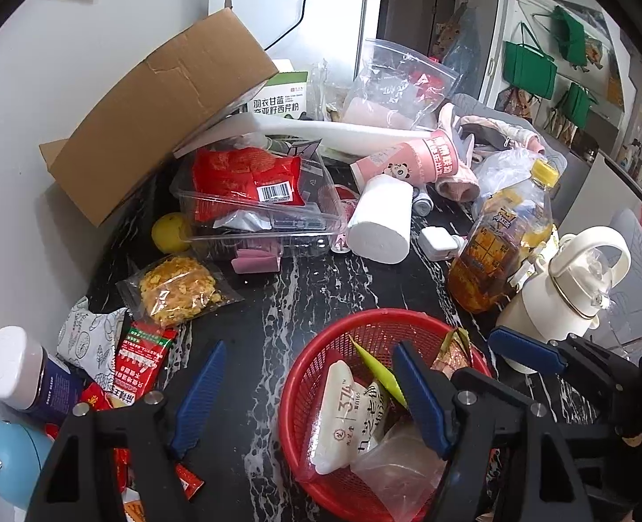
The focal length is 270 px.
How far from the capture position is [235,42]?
0.168 m

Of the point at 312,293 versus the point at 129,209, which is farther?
the point at 129,209

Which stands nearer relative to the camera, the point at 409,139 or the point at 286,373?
the point at 286,373

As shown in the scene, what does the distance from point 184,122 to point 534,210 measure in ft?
1.103

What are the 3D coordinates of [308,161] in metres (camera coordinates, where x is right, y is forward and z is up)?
(-0.018, 0.394, 0.152)

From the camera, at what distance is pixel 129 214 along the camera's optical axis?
37.9 centimetres

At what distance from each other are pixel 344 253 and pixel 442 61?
2.042 metres

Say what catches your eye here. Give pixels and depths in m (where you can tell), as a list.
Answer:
- cardboard box (153, 103): 0.168 m
- clear zip bag (402, 467)
- tea bottle (503, 236): 0.228 m
- clear tray (264, 232)
- paper roll (382, 223): 0.313 m
- red mesh basket (379, 314)

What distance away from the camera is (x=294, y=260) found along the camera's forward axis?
33.8 centimetres

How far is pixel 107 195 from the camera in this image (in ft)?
0.622

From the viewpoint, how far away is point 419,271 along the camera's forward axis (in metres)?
0.346

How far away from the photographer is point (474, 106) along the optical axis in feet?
1.952

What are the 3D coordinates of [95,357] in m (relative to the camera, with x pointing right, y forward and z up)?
(-0.212, 0.180, -0.090)

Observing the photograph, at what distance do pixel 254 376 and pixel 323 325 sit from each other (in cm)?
8.9

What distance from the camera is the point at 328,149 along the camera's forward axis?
46.8 centimetres

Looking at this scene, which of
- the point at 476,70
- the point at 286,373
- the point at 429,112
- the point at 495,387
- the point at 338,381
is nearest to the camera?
the point at 495,387

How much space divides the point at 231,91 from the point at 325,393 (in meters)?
0.249

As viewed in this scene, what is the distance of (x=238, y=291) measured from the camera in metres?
0.295
